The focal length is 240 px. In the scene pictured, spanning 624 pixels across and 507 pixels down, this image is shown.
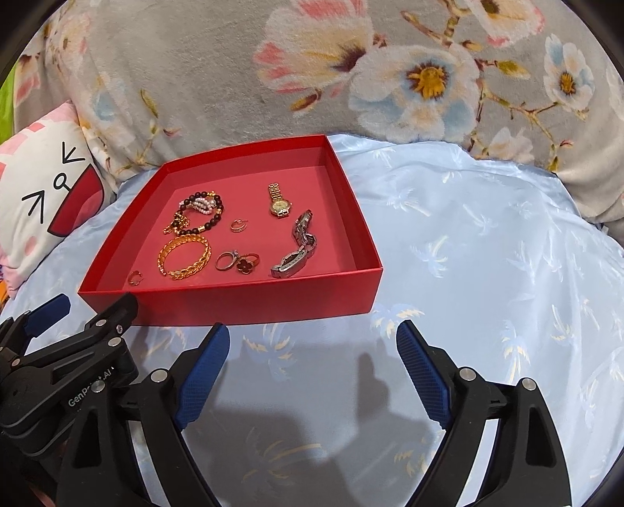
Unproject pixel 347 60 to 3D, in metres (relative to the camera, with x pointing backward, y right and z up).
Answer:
(-0.259, 0.049, 0.294)

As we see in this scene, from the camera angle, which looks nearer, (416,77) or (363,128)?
(416,77)

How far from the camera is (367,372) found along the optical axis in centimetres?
13.8

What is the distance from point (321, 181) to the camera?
298 mm

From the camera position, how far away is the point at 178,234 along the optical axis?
0.240m

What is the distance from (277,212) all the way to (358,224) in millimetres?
102

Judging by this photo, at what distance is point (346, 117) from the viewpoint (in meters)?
0.342

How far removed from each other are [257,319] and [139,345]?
107 millimetres

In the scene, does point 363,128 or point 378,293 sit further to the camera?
point 363,128

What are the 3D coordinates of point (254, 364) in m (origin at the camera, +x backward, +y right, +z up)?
(-0.145, -0.039, -0.067)

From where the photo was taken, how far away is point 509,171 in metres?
0.313

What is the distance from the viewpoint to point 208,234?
0.791 feet

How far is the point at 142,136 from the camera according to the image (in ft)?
1.148

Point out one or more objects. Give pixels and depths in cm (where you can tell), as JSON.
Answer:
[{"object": "silver watch", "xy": [299, 254], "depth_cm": 20.2}, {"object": "gold bangle", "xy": [185, 257]}, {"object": "gold watch", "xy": [277, 201], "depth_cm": 26.0}, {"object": "red tray", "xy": [252, 304], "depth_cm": 14.9}]

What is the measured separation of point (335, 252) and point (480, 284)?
0.136 meters

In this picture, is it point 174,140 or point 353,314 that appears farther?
point 174,140

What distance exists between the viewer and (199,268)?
0.206m

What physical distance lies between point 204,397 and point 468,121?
484 millimetres
